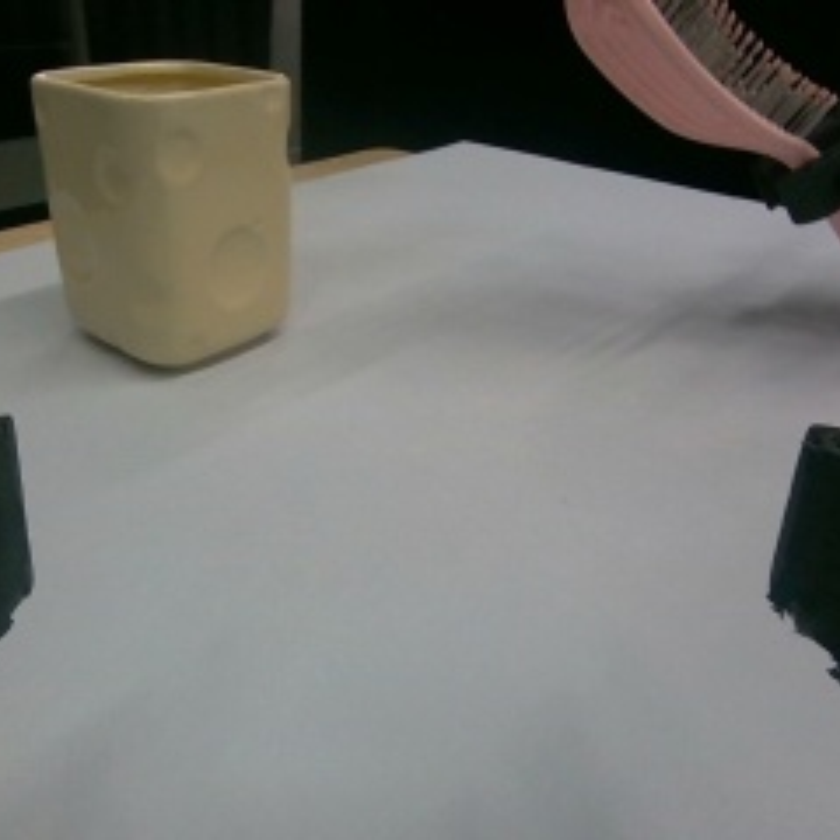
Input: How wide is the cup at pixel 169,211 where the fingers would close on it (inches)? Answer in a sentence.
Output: The cup at pixel 169,211 is approximately 3.8 in in width.
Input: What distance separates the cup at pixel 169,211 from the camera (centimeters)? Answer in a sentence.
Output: Measured from the camera, the cup at pixel 169,211 is 27.8 cm away.
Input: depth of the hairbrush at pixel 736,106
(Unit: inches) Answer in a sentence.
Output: From the lens, the hairbrush at pixel 736,106 is about 12.0 in away.
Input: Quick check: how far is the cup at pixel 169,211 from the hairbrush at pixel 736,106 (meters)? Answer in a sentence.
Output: Taking depth into account, the cup at pixel 169,211 and the hairbrush at pixel 736,106 are 0.230 m apart.
